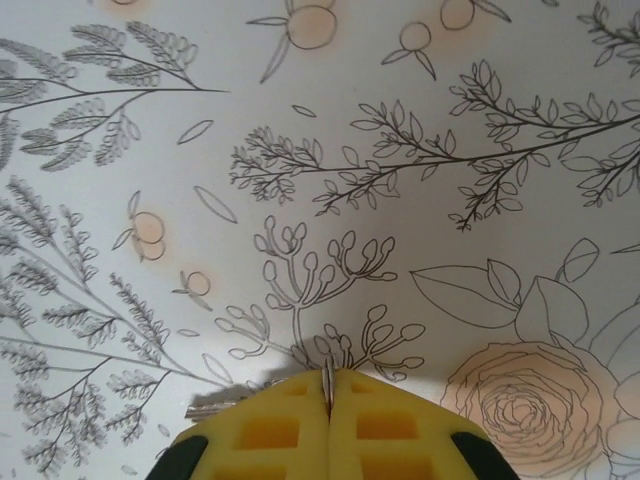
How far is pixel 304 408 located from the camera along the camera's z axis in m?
0.071

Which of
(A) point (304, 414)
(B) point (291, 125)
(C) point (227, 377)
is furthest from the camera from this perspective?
(C) point (227, 377)

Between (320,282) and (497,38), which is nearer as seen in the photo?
(497,38)

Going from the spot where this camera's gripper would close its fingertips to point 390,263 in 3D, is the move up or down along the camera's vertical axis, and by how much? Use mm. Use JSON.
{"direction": "up", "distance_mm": 30}

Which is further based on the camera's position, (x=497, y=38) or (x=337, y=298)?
(x=337, y=298)

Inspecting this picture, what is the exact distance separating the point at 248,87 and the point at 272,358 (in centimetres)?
7.0

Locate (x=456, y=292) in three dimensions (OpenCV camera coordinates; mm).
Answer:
(32, 12, 92)

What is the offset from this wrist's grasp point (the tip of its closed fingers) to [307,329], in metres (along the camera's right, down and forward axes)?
(-0.005, -0.012, 0.010)

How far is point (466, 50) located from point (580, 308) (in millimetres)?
62

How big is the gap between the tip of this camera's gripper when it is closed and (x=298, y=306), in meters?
0.022

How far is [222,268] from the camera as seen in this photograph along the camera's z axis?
0.104 m

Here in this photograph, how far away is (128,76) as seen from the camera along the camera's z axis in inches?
3.83

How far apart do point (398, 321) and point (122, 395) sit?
3.58 inches

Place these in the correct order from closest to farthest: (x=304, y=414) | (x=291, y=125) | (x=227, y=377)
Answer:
1. (x=304, y=414)
2. (x=291, y=125)
3. (x=227, y=377)

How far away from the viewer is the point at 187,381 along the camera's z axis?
0.116 meters

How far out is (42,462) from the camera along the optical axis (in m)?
0.138

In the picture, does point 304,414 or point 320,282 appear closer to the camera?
point 304,414

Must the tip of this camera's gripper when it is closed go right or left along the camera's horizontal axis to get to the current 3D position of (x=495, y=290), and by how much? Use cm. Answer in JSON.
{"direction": "right", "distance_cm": 3.9}

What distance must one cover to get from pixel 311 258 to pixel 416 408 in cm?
4.3

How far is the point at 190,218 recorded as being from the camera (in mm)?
103

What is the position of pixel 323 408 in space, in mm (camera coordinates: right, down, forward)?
(0, 31, 71)

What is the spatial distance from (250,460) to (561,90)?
8.9 cm

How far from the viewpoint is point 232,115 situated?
9.4cm

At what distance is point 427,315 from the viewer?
9.5cm

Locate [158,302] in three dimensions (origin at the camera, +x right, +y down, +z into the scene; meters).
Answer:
(-0.047, 0.018, 0.111)

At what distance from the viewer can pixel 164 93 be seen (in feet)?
0.316

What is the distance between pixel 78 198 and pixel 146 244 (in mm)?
24
